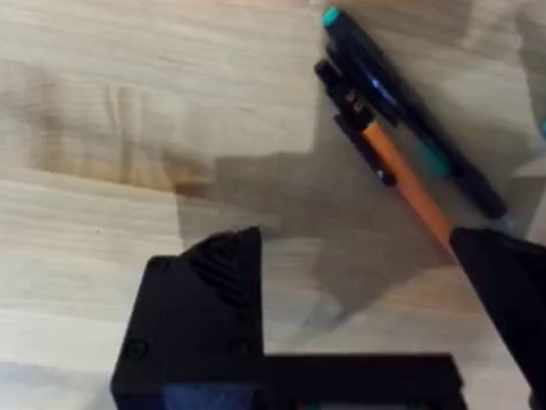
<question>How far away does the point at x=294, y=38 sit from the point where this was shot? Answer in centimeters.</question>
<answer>16.6cm or so.</answer>
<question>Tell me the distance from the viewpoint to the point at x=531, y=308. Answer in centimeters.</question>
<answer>14.5cm, roughly.</answer>
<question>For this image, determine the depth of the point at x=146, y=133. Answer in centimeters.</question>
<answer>Approximately 18.2cm.</answer>
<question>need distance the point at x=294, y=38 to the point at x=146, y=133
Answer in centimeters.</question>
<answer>It comes to 7.5cm.</answer>
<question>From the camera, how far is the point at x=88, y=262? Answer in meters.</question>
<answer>0.215m from the camera.</answer>
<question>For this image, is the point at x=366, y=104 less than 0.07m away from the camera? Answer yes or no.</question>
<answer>No.</answer>
